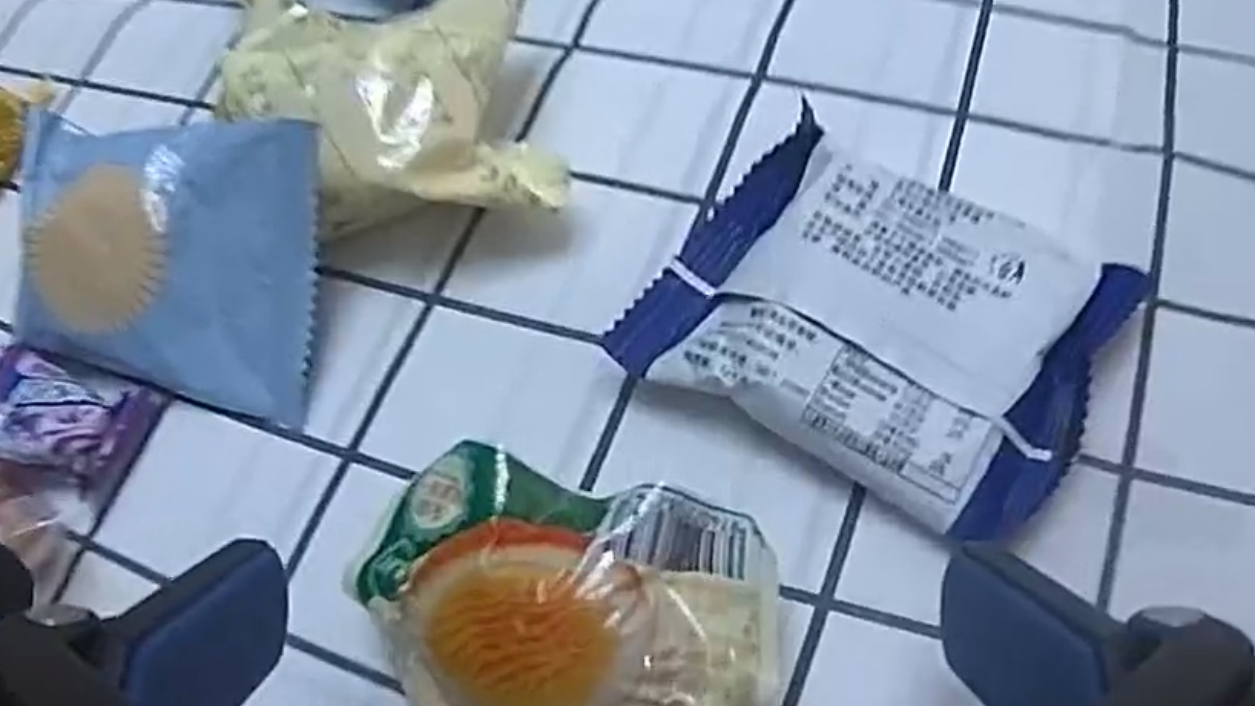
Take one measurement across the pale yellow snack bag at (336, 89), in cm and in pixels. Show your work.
Actual span ~ 6.0 cm
Edges: (217, 104), (498, 70)
Apparent span = sqrt((498 - 217)**2 + (104 - 70)**2) = 283 px
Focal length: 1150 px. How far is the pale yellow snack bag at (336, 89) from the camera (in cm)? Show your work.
Distance from the camera = focal length * actual span / apparent span = 1150 * 6.0 / 283 = 24.4 cm
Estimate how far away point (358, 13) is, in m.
0.30
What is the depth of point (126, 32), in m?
0.31
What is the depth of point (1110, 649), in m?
0.10
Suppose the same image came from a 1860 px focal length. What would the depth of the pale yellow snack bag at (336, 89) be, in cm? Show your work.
Distance from the camera = focal length * actual span / apparent span = 1860 * 6.0 / 283 = 39.4 cm
